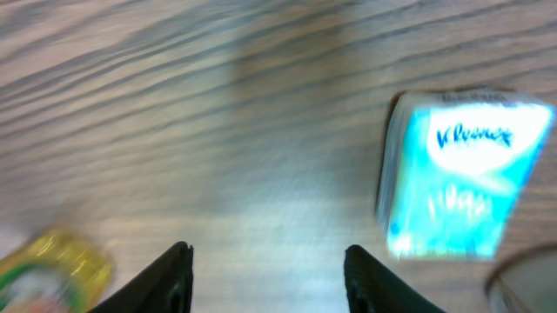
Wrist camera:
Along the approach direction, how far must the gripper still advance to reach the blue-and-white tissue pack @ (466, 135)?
2.7 cm
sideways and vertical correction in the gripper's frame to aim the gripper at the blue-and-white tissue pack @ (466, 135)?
7.1 cm to the right and 3.5 cm up
